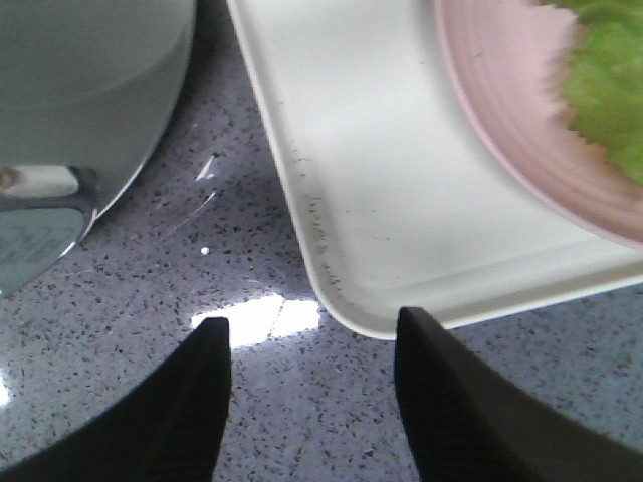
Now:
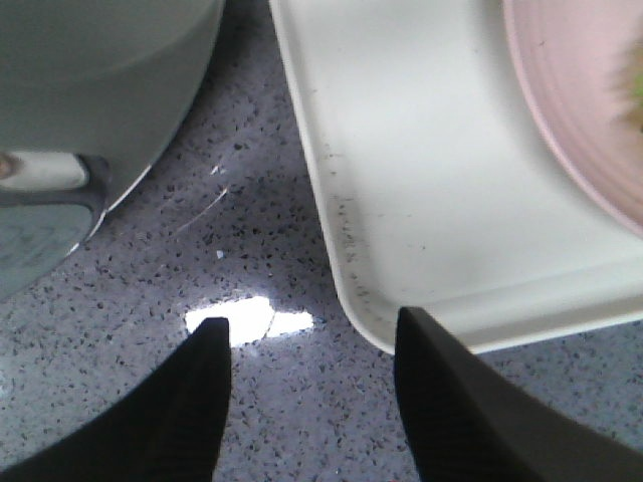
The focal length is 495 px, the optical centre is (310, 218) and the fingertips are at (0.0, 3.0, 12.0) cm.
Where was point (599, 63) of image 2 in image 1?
[532, 70]
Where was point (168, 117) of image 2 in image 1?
[149, 131]
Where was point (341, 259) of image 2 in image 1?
[312, 251]
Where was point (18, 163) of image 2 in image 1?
[18, 174]
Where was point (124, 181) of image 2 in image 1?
[112, 187]
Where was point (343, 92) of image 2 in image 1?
[307, 103]
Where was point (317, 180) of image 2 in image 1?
[287, 181]
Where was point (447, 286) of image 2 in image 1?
[412, 273]
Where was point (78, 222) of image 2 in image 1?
[72, 223]
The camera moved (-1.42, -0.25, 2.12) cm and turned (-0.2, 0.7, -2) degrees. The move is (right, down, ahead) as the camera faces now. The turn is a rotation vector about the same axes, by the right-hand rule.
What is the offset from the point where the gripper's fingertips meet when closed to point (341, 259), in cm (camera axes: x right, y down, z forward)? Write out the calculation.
Same point in image 1: (312, 251)
Lens distortion: small
With the camera's turn undone = (312, 251) rotated by (0.2, -0.7, 2) degrees = (305, 249)
Disparity in x = 305 - 341 = -36 px
Pixels from centre = 305 - 310 = -5 px
Depth = (focal length * move right - pixels from centre * move ahead) / disparity = (495 * (-1.42) - (-5) * 2.12) / (-36) = (-702.9 - (-10.6)) / (-36) = -692.3 / (-36) = 19.2 cm
Right of the camera = (x - centre x) * depth / focal length = (341 - 310) * 19.2 / 495 = 1.2 cm
Down from the camera = (y - centre y) * depth / focal length = (259 - 218) * 19.2 / 495 = 1.6 cm
Offset = (right, down, depth) - fingertips = (1.2, 1.6, 19.2) - (0.0, 3.0, 12.0) = (1.2, -1.4, 7.2) cm
Between the fingers? no
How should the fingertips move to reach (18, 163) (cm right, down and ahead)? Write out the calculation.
Same point in image 1: (18, 174)
Lens distortion: small
With the camera's turn undone = (18, 174) rotated by (0.2, -0.7, 2) degrees = (11, 162)
Disparity in x = 11 - 18 = -7 px, too small to triangulate
Depth by eye: about 10.5 cm
Right of the camera = (x - centre x) * depth / focal length = (18 - 310) * 10.5 / 495 = -6.2 cm
Down from the camera = (y - centre y) * depth / focal length = (163 - 218) * 10.5 / 495 = -1.2 cm
Offset = (right, down, depth) - fingertips = (-6.2, -1.2, 10.5) - (0.0, 3.0, 12.0) = (-6.2, -4.2, -1.5) cm
Between the fingers? no
